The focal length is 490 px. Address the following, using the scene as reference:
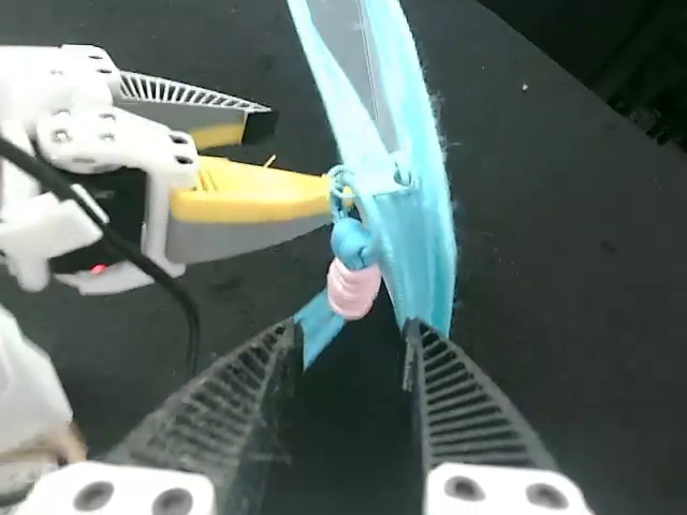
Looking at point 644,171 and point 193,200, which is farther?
point 644,171

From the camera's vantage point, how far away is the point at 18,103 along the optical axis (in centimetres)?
12.0

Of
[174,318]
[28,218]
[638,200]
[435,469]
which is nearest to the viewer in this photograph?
[435,469]

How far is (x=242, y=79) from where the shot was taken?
407mm

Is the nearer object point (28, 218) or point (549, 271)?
point (28, 218)

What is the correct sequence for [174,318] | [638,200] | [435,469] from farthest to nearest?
1. [638,200]
2. [174,318]
3. [435,469]

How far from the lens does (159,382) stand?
283 millimetres

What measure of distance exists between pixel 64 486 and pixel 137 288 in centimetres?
24.9

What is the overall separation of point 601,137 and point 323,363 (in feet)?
1.051

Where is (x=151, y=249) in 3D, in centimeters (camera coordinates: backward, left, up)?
(-13.4, 5.1, 0.1)

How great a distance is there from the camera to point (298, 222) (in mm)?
150

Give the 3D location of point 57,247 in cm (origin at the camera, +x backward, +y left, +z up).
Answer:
(-11.8, 6.7, 0.1)

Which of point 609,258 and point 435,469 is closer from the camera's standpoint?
point 435,469

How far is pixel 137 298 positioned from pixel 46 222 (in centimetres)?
20.2

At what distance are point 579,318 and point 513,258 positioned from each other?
0.059 m

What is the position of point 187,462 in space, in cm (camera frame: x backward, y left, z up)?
(-8.7, 2.7, -3.8)

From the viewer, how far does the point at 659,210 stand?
39.6 cm

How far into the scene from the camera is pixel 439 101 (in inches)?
16.73

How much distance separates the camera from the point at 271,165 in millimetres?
369

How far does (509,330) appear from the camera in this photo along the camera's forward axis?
328mm

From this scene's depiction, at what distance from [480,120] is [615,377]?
0.744ft

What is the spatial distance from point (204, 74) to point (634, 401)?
399 mm

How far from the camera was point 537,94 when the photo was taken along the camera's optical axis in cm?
44.5
